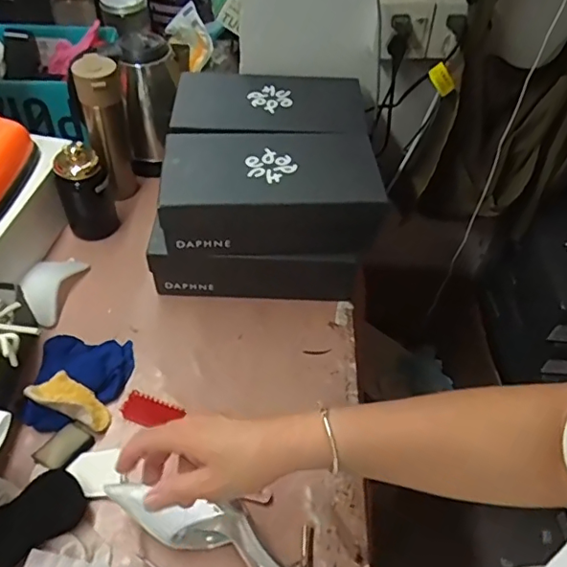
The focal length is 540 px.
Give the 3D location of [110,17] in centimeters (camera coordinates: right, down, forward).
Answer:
(-34.2, -52.6, 106.4)

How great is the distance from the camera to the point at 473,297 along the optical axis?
1147 mm

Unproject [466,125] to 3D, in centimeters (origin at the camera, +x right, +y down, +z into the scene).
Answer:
(30.4, -26.1, 89.2)

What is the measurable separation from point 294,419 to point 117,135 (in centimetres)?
64.7

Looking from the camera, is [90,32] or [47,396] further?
[90,32]

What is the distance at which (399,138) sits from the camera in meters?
1.051

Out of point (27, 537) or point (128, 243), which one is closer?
point (27, 537)

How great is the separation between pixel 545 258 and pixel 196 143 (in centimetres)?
64.4

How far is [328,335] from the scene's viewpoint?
30.88 inches

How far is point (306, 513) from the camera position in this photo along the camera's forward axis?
615mm

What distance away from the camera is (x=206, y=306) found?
79.5 cm

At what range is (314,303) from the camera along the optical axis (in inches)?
32.25

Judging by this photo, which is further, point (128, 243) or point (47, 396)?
point (128, 243)

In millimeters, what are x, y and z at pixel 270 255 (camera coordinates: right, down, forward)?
(-18, -40, 756)

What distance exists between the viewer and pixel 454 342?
1.275m

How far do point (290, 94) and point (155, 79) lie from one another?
9.23 inches

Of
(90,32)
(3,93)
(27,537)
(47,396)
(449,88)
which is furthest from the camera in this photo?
(90,32)

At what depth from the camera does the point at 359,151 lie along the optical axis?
2.585ft

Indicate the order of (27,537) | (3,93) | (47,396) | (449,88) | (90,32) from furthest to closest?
(90,32)
(3,93)
(449,88)
(47,396)
(27,537)

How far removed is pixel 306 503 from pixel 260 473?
269 millimetres

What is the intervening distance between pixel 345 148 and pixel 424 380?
0.691 metres

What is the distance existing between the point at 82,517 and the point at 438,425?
43.4 centimetres

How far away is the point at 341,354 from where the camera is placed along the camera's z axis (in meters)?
0.766
